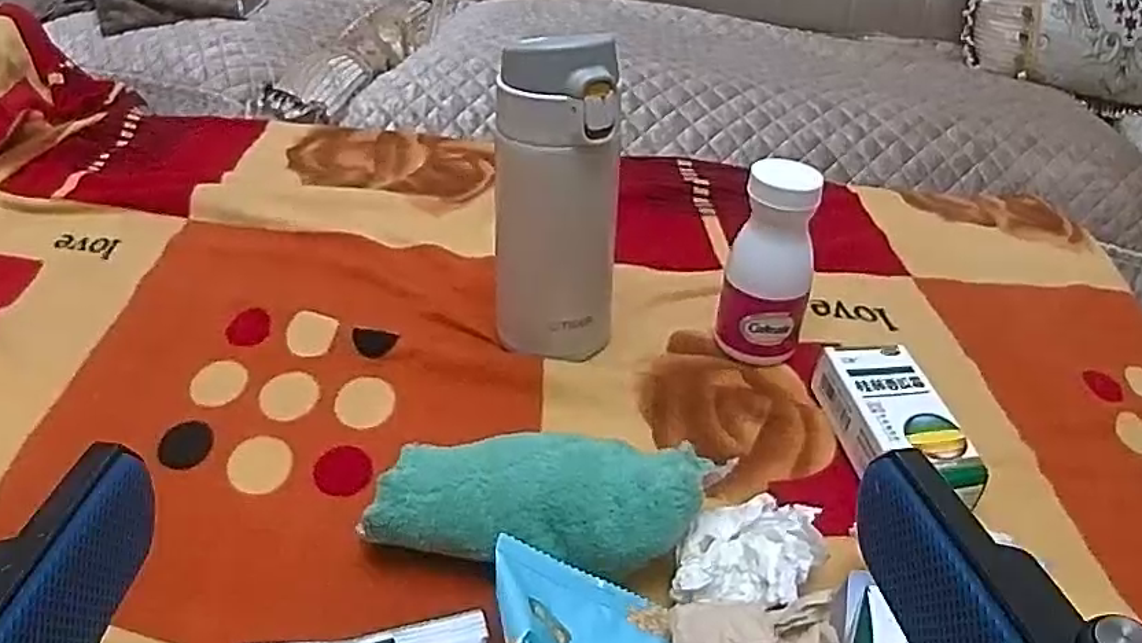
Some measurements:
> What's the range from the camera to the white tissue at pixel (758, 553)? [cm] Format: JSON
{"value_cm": 30.3}
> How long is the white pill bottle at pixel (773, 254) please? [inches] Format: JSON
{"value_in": 4.5}
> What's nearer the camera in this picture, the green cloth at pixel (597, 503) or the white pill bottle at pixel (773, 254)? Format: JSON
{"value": "green cloth"}
